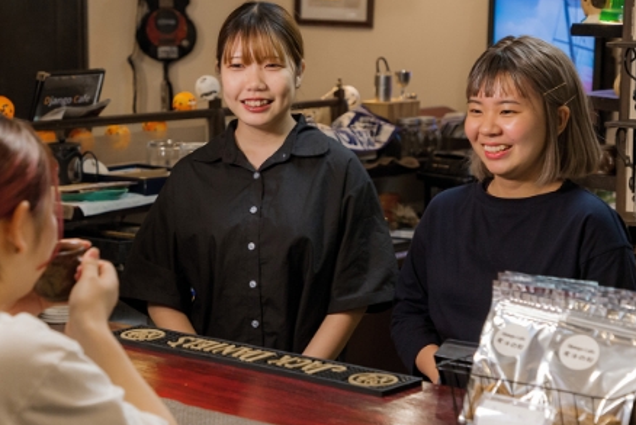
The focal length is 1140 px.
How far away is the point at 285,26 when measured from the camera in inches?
95.2

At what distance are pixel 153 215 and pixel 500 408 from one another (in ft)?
3.77

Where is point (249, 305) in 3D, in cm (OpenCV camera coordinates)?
(-15, 20, 240)

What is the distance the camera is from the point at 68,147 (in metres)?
3.89

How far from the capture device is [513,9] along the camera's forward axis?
6468 millimetres

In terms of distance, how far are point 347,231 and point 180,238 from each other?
362 mm

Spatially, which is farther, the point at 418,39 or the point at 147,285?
the point at 418,39

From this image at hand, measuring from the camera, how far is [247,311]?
7.88 feet

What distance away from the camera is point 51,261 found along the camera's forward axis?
1487mm

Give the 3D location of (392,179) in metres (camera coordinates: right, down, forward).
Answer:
(0.33, -0.15, 5.12)

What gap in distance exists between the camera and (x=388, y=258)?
243 cm

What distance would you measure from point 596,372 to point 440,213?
787 mm

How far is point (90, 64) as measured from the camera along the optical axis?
22.9ft

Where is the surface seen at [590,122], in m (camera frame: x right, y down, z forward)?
(0.51, -0.17, 2.19)

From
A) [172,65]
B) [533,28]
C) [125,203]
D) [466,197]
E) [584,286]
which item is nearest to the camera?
[584,286]

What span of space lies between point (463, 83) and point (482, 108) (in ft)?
15.3

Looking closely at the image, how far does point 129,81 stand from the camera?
24.2 feet

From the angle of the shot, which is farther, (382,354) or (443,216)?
(382,354)

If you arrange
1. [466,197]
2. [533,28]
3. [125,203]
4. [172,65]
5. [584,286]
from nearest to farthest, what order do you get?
[584,286]
[466,197]
[125,203]
[533,28]
[172,65]

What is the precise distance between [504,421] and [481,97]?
80cm

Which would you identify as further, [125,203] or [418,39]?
[418,39]

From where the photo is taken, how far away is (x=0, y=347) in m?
1.19

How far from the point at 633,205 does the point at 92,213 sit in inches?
65.5
